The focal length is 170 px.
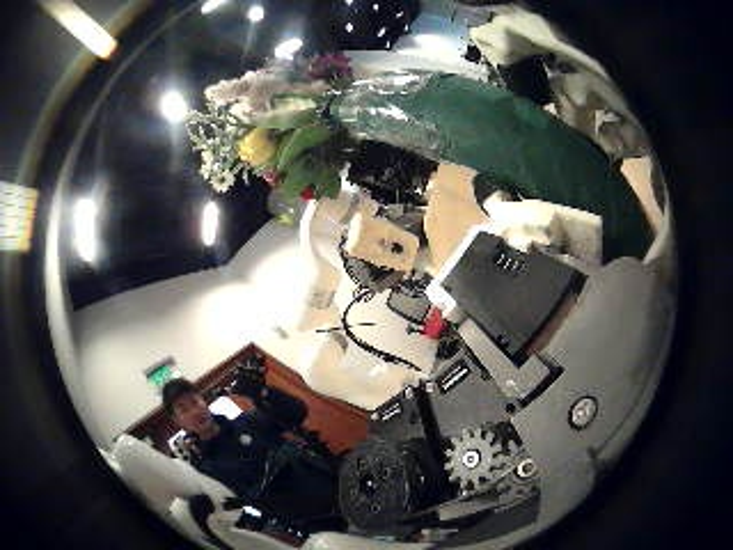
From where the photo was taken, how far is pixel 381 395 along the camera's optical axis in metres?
0.373

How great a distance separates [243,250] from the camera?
2.690 m

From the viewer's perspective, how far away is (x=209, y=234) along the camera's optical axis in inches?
75.27

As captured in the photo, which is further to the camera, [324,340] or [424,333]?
[424,333]

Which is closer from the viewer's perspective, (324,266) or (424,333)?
(324,266)

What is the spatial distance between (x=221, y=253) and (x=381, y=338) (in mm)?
2982

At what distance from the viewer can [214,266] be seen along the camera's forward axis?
2.424m

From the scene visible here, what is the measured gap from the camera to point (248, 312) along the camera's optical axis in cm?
200.4

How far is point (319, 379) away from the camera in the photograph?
0.342 m

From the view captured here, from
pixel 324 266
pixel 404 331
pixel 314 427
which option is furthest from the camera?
pixel 404 331

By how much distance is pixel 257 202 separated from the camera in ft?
9.636

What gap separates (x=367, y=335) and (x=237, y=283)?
2072 millimetres

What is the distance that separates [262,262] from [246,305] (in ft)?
2.631

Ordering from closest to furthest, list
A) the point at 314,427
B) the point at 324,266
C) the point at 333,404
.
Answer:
the point at 324,266 → the point at 314,427 → the point at 333,404

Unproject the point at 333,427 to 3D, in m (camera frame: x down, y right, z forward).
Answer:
(1.482, -0.264, 1.271)

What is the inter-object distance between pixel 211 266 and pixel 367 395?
3306 mm

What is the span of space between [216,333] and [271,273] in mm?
1165

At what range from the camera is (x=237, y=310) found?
1.979 meters

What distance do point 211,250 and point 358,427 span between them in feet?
10.661

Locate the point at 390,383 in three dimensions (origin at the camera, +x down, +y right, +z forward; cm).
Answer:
(28.9, 7.5, 39.2)

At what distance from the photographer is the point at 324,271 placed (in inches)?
13.18

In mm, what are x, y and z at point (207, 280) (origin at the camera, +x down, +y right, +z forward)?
(152, -2428, 2158)
